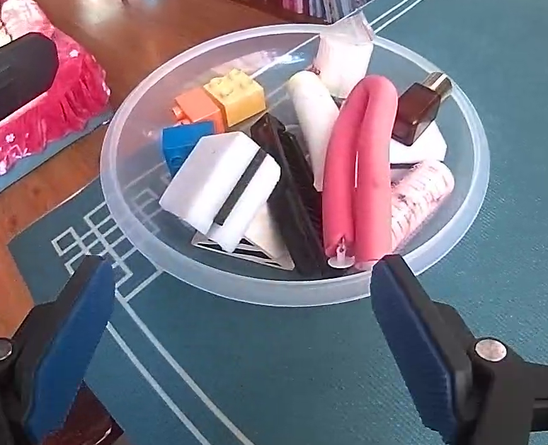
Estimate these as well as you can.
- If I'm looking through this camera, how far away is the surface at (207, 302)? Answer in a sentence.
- The surface at (207, 302) is at a depth of 8.5 inches.
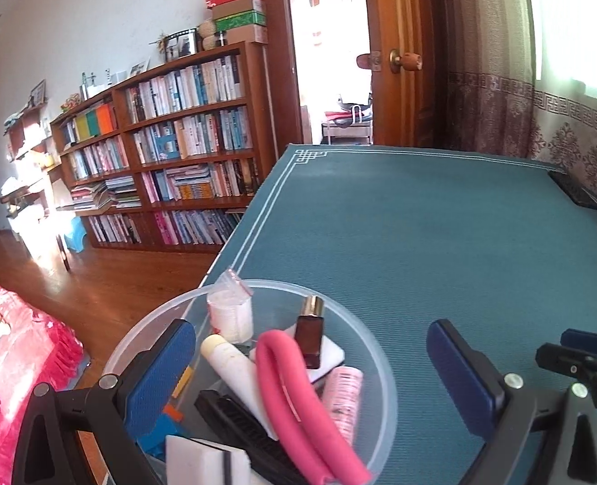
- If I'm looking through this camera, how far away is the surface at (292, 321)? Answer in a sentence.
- The surface at (292, 321) is at a depth of 8.8 inches.
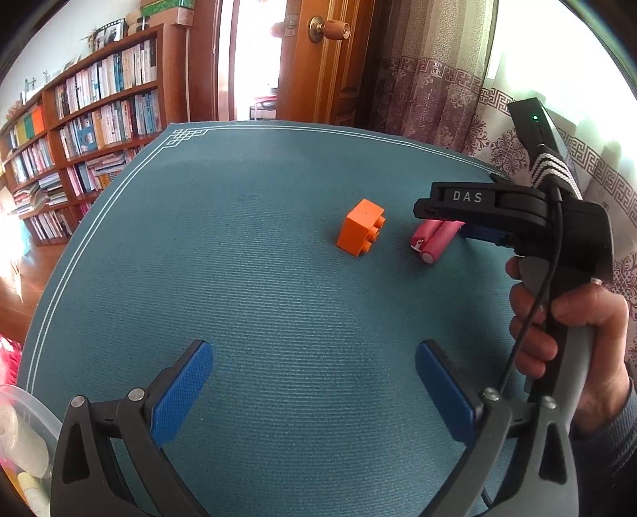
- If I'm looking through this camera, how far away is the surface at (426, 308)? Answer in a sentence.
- The surface at (426, 308) is at a depth of 6.5 inches.
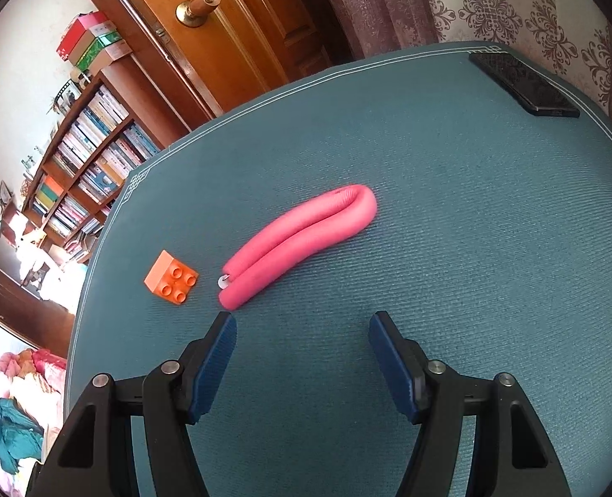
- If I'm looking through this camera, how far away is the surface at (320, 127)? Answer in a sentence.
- The surface at (320, 127) is at a depth of 9.4 inches.
